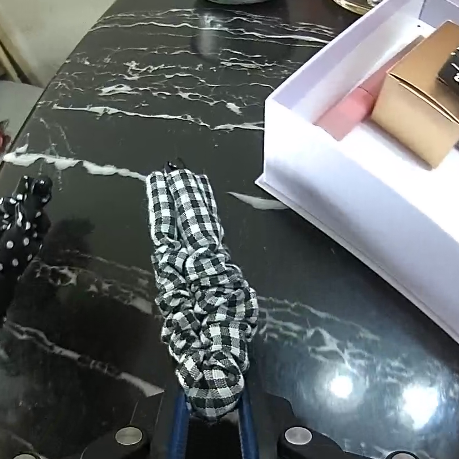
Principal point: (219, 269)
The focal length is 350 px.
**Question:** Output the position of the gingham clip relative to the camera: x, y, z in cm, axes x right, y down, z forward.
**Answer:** (-0.4, 0.4, 11.4)

